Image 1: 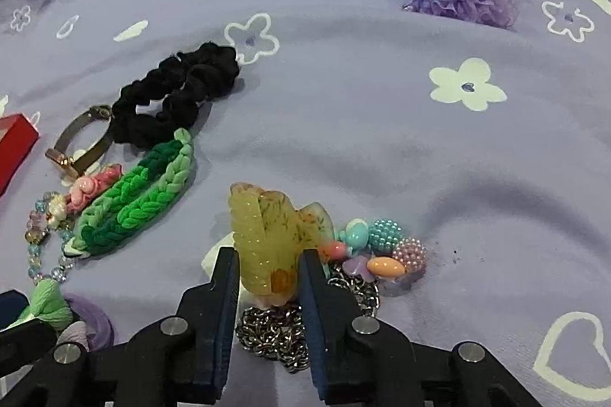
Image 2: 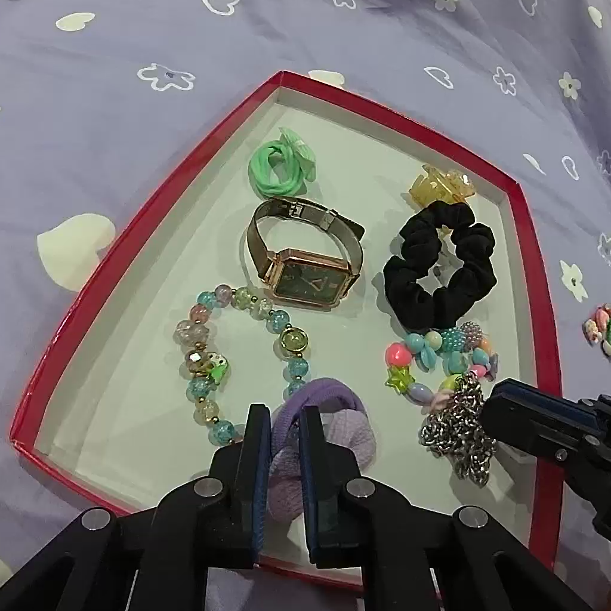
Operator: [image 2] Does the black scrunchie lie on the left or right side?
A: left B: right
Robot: B: right
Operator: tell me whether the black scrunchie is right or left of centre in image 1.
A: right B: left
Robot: B: left
